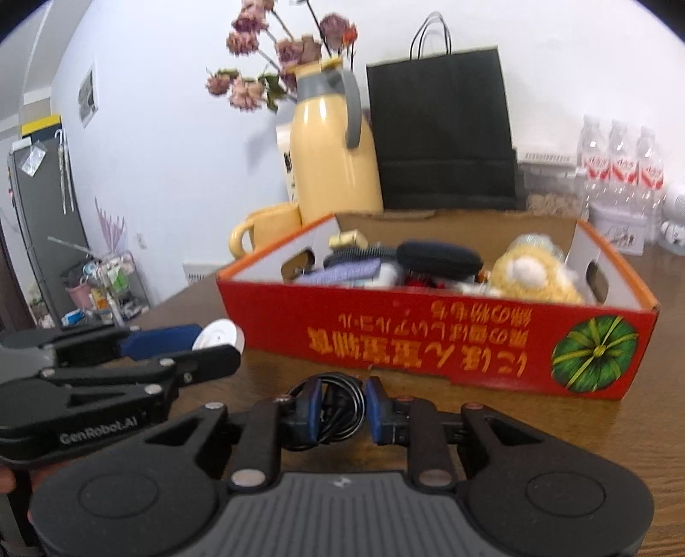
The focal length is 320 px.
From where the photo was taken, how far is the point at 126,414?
96 mm

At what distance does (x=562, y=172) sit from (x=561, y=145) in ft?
0.527

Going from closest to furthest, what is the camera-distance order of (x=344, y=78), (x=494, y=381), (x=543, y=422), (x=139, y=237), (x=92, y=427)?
(x=92, y=427), (x=543, y=422), (x=494, y=381), (x=344, y=78), (x=139, y=237)

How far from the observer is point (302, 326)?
0.236 m

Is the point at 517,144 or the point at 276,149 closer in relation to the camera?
the point at 517,144

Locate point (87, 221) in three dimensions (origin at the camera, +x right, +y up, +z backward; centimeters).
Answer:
(-196.4, 67.3, -177.8)

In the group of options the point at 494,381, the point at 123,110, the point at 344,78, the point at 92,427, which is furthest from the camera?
the point at 123,110

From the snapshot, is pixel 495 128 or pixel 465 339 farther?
pixel 495 128

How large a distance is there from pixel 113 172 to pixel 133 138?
0.363m

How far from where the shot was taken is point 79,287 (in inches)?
62.33

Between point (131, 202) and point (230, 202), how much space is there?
0.810 metres

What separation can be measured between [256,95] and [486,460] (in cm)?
64.1

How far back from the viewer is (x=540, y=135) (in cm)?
45.8

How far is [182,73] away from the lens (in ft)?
2.527

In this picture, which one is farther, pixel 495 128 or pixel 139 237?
pixel 139 237

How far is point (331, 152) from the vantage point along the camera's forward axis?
0.434 m

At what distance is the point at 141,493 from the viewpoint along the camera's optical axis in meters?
0.043

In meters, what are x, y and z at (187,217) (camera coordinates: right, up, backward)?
(-0.603, 0.355, -1.092)

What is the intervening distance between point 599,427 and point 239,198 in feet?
3.309

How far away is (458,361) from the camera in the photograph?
0.193 metres

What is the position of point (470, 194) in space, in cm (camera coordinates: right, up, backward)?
(21.7, 19.6, -49.1)

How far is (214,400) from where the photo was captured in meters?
0.227
